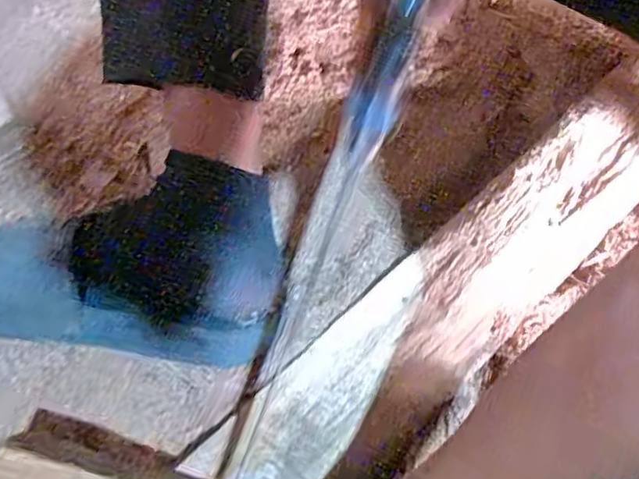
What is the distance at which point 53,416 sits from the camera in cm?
49.6

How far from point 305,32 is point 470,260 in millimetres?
321

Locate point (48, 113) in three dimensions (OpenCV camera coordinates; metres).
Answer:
(-0.266, -0.130, 0.617)

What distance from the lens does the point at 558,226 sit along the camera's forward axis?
47.4 cm

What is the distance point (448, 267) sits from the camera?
1.526ft

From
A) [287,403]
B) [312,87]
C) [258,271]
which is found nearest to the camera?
[287,403]

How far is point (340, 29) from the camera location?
63.0 centimetres

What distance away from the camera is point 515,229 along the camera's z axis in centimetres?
46.5

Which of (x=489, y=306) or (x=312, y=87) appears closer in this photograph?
(x=489, y=306)

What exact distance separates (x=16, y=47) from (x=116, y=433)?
0.418 metres

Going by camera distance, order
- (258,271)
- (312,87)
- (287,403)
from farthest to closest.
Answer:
1. (312,87)
2. (258,271)
3. (287,403)

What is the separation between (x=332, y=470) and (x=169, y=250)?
20.0 centimetres

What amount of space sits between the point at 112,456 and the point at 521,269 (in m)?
0.334

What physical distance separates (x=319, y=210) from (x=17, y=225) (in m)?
0.266

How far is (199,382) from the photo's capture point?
0.486m

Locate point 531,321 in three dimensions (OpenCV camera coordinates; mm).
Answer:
(172, 65, 475)

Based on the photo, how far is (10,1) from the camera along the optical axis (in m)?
0.670

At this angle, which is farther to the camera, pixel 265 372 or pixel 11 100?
pixel 11 100

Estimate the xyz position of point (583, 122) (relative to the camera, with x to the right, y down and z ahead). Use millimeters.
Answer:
(235, -102, 489)

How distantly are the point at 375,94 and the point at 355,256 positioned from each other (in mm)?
228

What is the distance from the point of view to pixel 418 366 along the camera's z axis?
451mm

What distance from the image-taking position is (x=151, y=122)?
58.6cm

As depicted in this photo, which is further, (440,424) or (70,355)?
(70,355)
